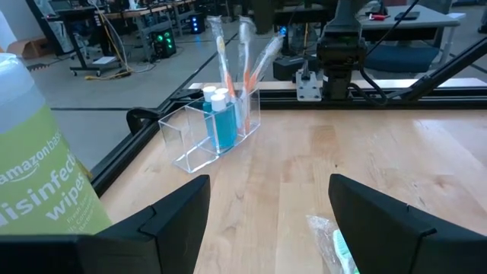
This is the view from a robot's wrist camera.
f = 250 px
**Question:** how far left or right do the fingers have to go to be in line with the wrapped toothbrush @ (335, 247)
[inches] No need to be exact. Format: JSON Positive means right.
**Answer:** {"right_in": 3}

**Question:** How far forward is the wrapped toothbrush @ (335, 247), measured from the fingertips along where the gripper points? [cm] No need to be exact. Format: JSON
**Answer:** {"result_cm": 10}

